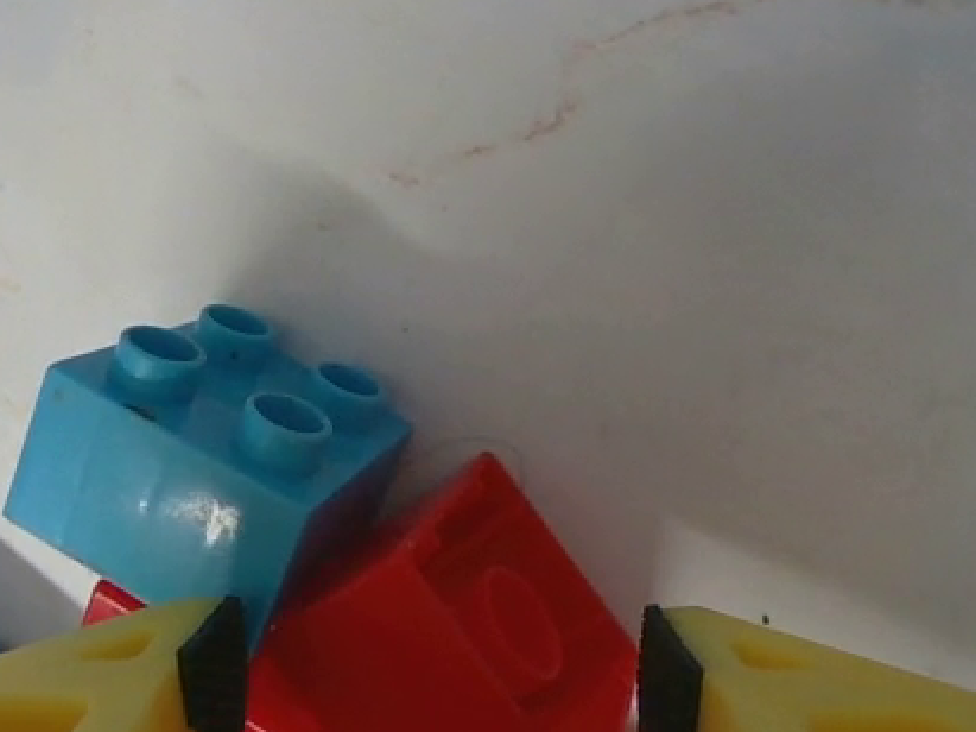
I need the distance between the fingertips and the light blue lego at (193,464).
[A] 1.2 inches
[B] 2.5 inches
[A]
